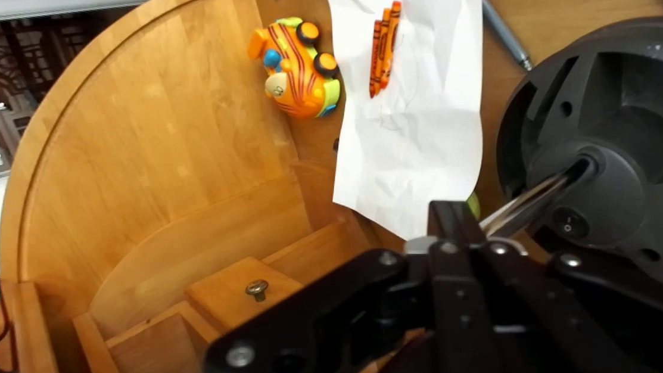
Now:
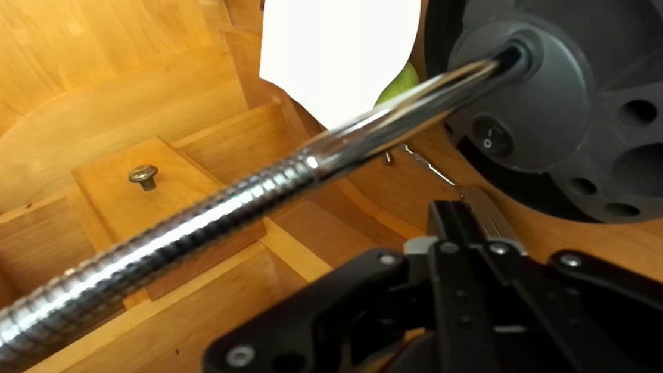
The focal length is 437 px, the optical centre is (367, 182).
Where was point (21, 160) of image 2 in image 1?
[131, 284]
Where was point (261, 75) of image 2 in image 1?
[334, 200]
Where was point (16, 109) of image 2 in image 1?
[133, 240]
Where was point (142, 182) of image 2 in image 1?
[256, 294]
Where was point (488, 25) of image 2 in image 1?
[558, 147]
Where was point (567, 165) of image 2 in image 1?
[635, 240]
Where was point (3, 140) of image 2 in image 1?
[119, 267]
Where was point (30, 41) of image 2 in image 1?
[150, 183]
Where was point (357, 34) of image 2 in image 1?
[429, 159]
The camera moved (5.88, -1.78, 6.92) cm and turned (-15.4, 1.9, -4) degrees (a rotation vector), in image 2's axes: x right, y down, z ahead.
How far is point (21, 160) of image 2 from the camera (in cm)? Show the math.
Same point in image 1: (131, 284)
Lens distortion: small
Without the rotation = (131, 284) rotated by (15.4, -1.9, 4) degrees = (115, 149)
Shift in x = 115 - 21 = 94 px
Pixels from centre = 115 - 367 = -252 px
Depth = (focal length * move right - pixels from centre * move ahead) / shift = (437 * 5.88 - (-252) * 6.92) / 94 = (2569.56 - (-1743.84)) / 94 = 4313.4 / 94 = 45.9 cm
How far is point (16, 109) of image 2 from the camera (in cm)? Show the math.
Same point in image 1: (133, 240)
Lens distortion: small
Without the rotation = (133, 240) rotated by (15.4, -1.9, 4) degrees = (113, 104)
Shift in x = 113 - 16 = 97 px
Pixels from centre = 113 - 367 = -254 px
Depth = (focal length * move right - pixels from centre * move ahead) / shift = (437 * 5.88 - (-254) * 6.92) / 97 = (2569.56 - (-1757.68)) / 97 = 4327.24 / 97 = 44.6 cm
